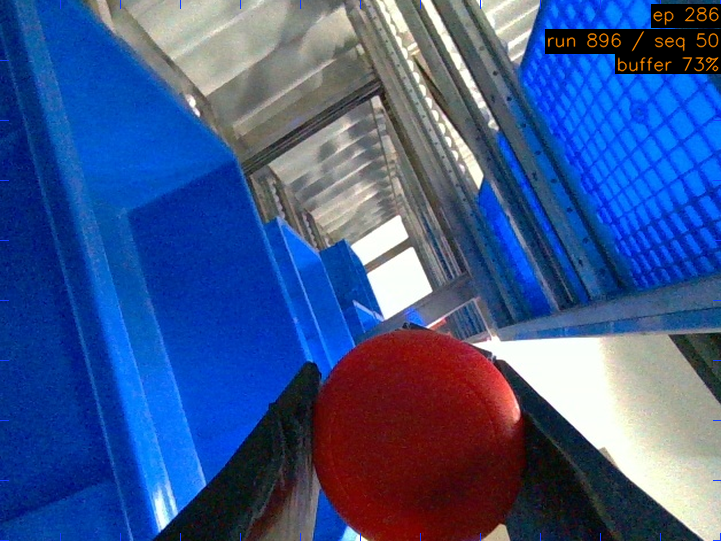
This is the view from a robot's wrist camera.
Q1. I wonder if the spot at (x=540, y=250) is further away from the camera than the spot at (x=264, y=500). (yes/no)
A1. Yes

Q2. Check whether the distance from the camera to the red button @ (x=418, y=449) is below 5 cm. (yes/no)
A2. No

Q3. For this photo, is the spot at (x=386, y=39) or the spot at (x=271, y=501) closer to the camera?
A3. spot at (x=271, y=501)

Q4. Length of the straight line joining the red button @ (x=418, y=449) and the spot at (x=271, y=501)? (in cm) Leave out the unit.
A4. 2.5

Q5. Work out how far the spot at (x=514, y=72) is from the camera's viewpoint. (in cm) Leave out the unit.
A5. 57.3

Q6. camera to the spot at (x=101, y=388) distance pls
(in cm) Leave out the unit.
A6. 20.1

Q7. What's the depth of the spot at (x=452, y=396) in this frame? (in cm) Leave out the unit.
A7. 7.6

